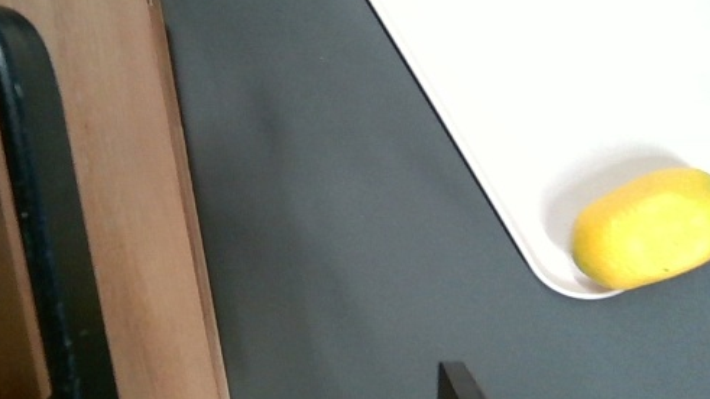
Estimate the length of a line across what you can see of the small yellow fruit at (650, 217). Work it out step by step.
Physical size ≈ 5.1 cm
Edges: (634, 181), (676, 273)
Size in the image = √((676 - 634)² + (273 - 181)²) = 101 px
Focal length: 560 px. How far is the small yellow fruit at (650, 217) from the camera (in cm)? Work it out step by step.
Depth = focal length · physical size / size in the image = 560 · 5.1 / 101 = 28.3 cm
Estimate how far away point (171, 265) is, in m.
0.21
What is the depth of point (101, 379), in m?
0.12
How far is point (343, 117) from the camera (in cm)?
37.1
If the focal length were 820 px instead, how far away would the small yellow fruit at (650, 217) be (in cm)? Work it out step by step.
Depth = focal length · physical size / size in the image = 820 · 5.1 / 101 = 41.4 cm
